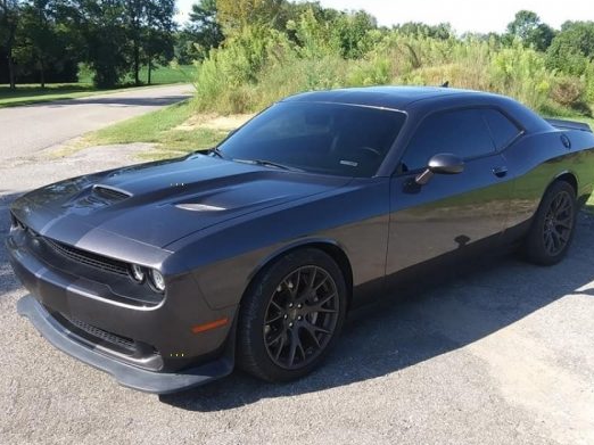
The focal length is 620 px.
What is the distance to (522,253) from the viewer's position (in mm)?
5318

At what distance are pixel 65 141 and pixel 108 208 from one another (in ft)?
36.7

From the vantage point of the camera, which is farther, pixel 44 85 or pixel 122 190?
pixel 44 85

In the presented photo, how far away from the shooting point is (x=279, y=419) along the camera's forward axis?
10.1 ft

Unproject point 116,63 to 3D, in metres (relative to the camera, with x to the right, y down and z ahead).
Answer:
(-15.05, -13.29, 52.42)

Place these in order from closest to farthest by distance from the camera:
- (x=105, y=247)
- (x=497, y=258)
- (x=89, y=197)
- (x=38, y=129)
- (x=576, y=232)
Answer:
(x=105, y=247) → (x=89, y=197) → (x=497, y=258) → (x=576, y=232) → (x=38, y=129)

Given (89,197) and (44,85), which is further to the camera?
(44,85)

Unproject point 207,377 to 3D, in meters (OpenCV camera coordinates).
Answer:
(-0.43, 0.75, 3.01)

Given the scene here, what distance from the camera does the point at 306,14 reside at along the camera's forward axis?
2181cm

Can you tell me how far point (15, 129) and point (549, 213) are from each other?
14.8 m

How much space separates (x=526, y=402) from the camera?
328cm

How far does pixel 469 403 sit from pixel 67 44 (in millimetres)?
52097

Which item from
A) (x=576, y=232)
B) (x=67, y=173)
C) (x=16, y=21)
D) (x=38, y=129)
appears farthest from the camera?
(x=16, y=21)

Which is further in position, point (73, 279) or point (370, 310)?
point (370, 310)

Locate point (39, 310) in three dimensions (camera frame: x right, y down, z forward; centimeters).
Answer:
(-150, 51, 364)

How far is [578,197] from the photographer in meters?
5.62

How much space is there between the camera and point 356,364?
11.9ft

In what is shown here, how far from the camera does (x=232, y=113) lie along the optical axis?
18.2 meters

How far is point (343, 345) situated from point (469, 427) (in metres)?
1.02

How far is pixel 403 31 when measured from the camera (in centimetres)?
2307

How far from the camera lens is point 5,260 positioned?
17.1 feet

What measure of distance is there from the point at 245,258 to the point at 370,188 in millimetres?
1035

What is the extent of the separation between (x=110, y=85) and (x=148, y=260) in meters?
51.6
